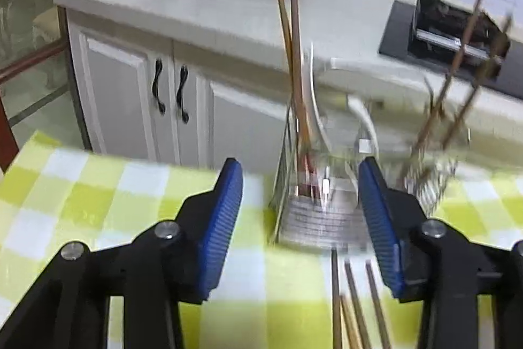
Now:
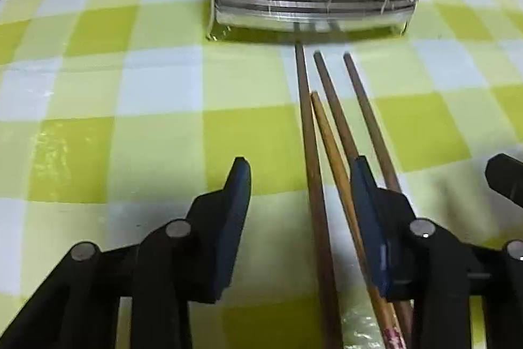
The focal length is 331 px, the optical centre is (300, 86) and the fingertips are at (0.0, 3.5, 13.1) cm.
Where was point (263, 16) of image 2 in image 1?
[313, 241]
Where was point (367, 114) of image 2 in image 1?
[378, 311]
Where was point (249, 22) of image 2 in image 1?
[302, 243]
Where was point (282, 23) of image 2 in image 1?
[325, 245]
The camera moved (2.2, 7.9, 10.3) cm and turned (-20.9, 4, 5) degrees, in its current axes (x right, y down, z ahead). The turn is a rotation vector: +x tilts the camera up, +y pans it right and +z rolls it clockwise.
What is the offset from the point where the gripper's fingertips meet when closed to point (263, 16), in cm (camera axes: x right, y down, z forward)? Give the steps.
Match in image 1: (313, 241)
Lens distortion: too large to triangulate
Depth by eye: about 21.5 cm
Right of the camera = (x - centre x) * depth / focal length = (263 - 300) * 21.5 / 331 = -2.4 cm
Down from the camera = (y - centre y) * depth / focal length = (16 - 86) * 21.5 / 331 = -4.5 cm
From the fingertips = (right, down, depth) - fingertips = (-2.4, -4.5, 21.5) - (0.0, 3.5, 13.1) = (-2.4, -8.0, 8.4) cm
Would the fingertips close on that exact spot? no
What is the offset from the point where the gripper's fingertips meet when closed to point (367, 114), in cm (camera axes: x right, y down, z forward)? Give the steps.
Match in image 1: (378, 311)
Lens distortion: too large to triangulate
Depth by eye: about 21.1 cm
Right of the camera = (x - centre x) * depth / focal length = (367 - 300) * 21.1 / 331 = 4.3 cm
Down from the camera = (y - centre y) * depth / focal length = (114 - 86) * 21.1 / 331 = 1.8 cm
From the fingertips = (right, down, depth) - fingertips = (4.3, 1.8, 21.1) - (0.0, 3.5, 13.1) = (4.3, -1.7, 8.0) cm
Would the fingertips close on that exact spot? no
